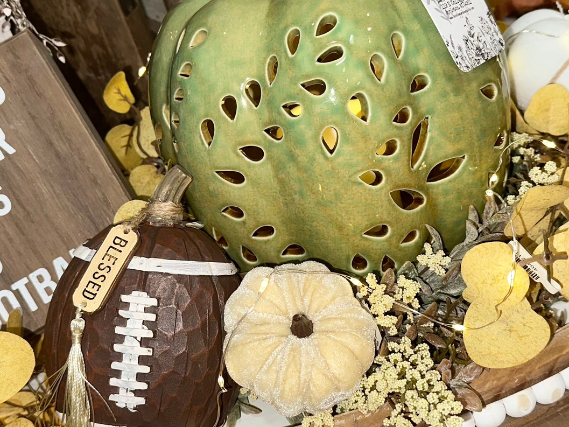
Confirm or deny: the cream glitter pumpkin seen at (x=297, y=336) is wider than 7.1 inches. no
How far do you reckon the green ceramic pumpkin seen at (x=323, y=105) is from the cream glitter pumpkin seen at (x=297, y=336)? A rough figure will do. 5 inches
Guess how far the wooden dough bowl seen at (x=347, y=425) is from the lens. A rough figure will do. 23 inches
